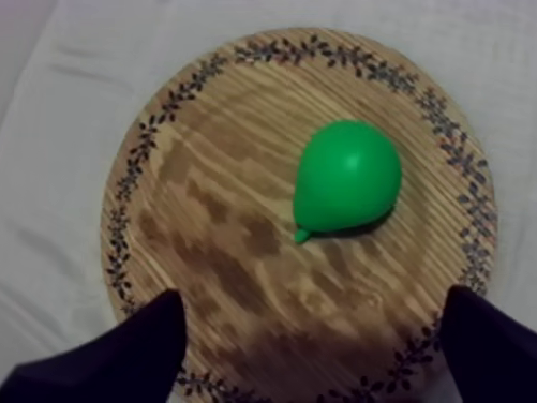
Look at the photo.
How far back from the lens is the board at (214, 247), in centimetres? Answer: It's roughly 33 centimetres from the lens.
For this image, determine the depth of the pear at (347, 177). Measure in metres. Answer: Approximately 0.26 metres.
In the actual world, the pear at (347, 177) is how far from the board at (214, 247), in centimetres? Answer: Looks like 13 centimetres.
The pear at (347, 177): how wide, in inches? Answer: That'd be about 3 inches.
